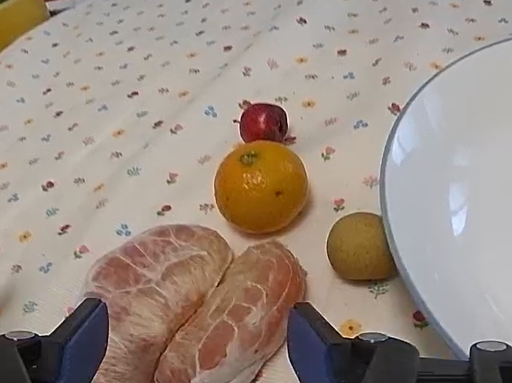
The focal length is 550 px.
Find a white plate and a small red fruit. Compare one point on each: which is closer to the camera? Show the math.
White plate: pixel (475, 166), depth ≈ 20.1 cm
Small red fruit: pixel (264, 122), depth ≈ 26.4 cm
Comparison: 20.1 < 26.4
Answer: white plate
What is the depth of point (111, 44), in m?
0.440
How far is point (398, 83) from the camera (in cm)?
27.4
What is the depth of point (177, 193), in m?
0.269
